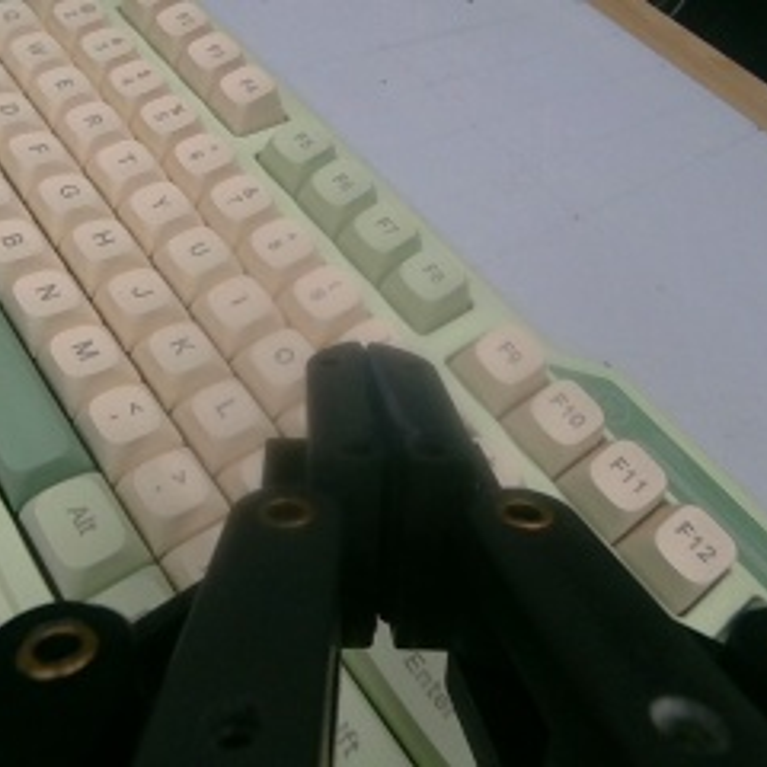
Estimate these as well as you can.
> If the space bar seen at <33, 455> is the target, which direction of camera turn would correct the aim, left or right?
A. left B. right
A.
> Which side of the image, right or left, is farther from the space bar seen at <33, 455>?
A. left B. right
B.
